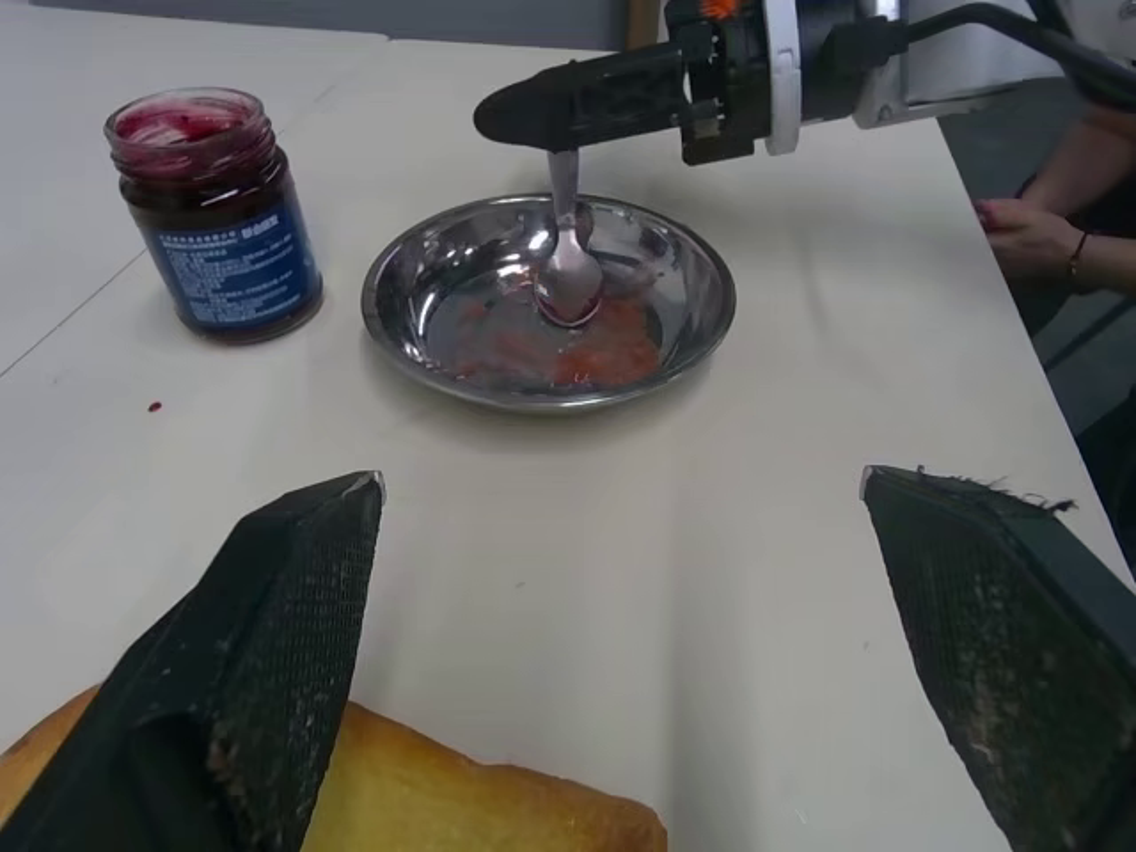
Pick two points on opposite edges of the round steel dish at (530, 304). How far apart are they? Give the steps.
Actual size ~ 13.4 cm
Opposite edges: (362, 304), (733, 304)
Apparent size = 733 - 362 = 371 px
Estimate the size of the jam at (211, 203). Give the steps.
Actual size ~ 9.3 cm
Opposite edges: (180, 91), (251, 342)
Apparent size = sqrt((251 - 180)**2 + (342 - 91)**2) = 261 px
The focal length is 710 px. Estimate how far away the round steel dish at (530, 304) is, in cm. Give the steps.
Distance = focal length * actual size / apparent size = 710 * 13.4 / 371 = 25.6 cm
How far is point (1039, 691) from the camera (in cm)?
6.6
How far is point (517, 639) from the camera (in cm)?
18.6
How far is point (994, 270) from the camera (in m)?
0.315
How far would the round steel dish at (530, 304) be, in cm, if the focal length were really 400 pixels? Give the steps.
Distance = focal length * actual size / apparent size = 400 * 13.4 / 371 = 14.4 cm
